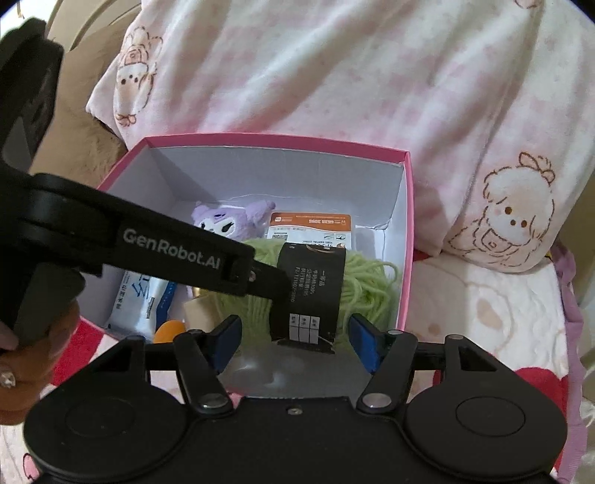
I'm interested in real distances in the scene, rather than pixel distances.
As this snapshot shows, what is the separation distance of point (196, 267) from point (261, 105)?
0.237 meters

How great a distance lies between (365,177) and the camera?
0.788 feet

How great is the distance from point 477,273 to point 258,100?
0.298 meters

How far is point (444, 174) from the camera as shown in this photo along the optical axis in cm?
22.4

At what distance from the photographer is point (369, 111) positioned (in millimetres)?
229

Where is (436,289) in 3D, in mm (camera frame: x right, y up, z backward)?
(143, -31, -253)

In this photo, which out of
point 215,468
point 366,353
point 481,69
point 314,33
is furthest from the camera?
point 314,33

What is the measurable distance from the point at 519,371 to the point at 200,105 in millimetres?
441

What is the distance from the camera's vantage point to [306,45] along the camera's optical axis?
20.4 centimetres

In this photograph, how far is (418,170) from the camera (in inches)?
9.08

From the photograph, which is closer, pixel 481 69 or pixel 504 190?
pixel 481 69

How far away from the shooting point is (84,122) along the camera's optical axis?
32.2 centimetres

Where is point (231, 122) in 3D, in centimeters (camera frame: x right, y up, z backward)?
(-6.9, 14.9, -27.2)

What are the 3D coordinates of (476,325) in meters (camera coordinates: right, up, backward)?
(0.179, -0.066, -0.223)

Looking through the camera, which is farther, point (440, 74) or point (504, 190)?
point (504, 190)

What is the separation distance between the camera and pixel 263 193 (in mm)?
296

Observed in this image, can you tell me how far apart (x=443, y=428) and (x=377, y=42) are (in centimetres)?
27.4

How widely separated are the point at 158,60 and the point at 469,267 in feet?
1.414

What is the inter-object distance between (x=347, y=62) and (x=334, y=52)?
0.015 meters

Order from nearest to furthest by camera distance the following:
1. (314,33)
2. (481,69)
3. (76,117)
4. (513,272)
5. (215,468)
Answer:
1. (215,468)
2. (481,69)
3. (314,33)
4. (513,272)
5. (76,117)

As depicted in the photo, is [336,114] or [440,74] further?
[336,114]

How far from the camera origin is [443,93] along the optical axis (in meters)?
0.187

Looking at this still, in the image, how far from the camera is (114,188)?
0.244 metres
